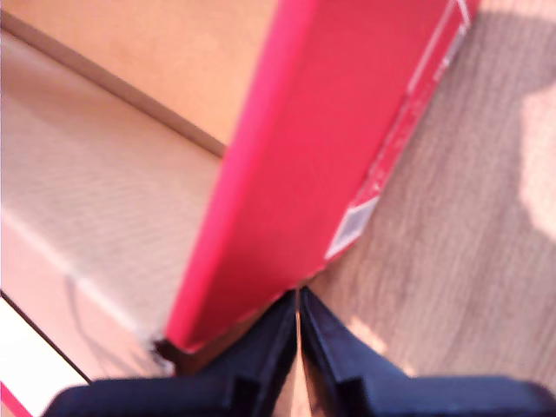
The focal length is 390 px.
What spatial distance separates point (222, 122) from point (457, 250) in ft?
0.42

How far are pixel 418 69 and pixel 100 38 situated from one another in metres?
0.20

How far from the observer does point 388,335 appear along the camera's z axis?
17.9cm

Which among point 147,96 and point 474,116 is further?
point 147,96

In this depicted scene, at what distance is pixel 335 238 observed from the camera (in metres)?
0.14

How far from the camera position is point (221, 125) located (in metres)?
0.20

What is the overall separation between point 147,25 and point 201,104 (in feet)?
0.19

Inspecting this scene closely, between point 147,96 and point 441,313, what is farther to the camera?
point 147,96

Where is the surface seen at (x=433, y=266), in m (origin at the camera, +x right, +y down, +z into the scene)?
(0.061, 0.021, 0.166)

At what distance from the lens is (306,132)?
8.2cm

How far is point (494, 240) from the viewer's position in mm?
154

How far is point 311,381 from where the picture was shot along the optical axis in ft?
0.35

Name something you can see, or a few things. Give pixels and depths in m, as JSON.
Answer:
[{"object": "red shoebox", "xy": [347, 130], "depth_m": 0.101}]

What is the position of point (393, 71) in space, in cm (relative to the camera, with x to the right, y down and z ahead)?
(2.9, -4.0, 10.8)

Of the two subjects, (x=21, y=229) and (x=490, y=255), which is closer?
(x=21, y=229)

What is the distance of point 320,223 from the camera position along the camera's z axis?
0.12 meters

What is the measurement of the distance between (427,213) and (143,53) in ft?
0.58

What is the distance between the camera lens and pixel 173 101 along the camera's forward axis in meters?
0.22
